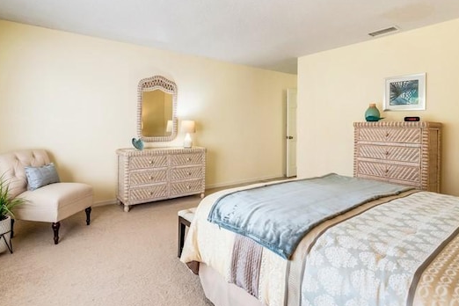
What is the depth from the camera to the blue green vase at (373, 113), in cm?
337.5
